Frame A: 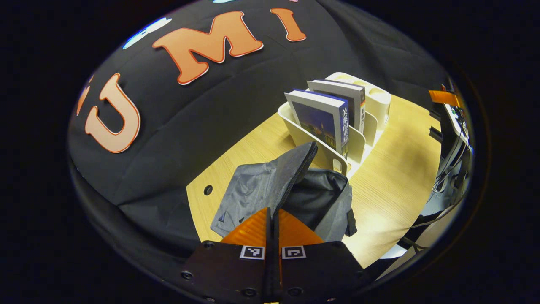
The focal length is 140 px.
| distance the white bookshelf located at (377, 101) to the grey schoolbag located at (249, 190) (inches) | 22.2 |
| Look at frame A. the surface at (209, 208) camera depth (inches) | 19.6 |
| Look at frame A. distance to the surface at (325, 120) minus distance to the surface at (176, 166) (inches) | -10.1 |
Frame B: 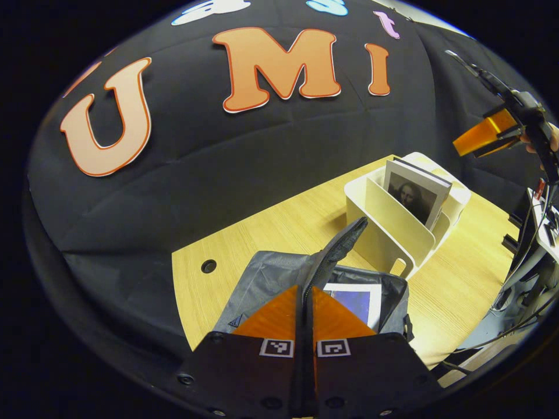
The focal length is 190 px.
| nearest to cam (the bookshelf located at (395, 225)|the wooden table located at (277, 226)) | bookshelf |
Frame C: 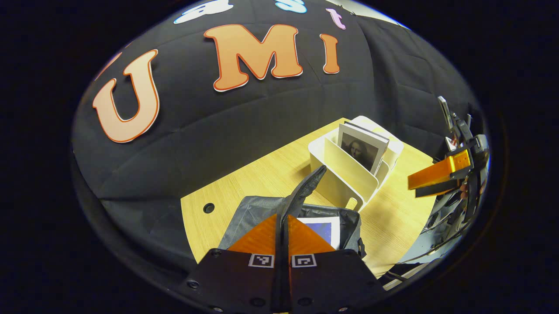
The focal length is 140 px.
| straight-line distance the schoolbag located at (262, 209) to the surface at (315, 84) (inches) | 27.3 |
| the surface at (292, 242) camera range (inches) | 3.4 |
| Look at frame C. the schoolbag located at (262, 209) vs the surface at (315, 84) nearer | schoolbag located at (262, 209) |
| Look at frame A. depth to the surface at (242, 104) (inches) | 22.3 |
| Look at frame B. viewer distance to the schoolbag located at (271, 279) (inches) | 17.2 |
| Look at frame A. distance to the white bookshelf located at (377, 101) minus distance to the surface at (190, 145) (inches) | -8.8 |
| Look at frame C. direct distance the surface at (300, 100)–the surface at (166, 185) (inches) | 30.1 |
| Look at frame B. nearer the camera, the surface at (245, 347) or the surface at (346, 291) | surface at (245, 347) |
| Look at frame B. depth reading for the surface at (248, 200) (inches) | 25.0 |
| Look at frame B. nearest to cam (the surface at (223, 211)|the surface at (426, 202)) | surface at (426, 202) |
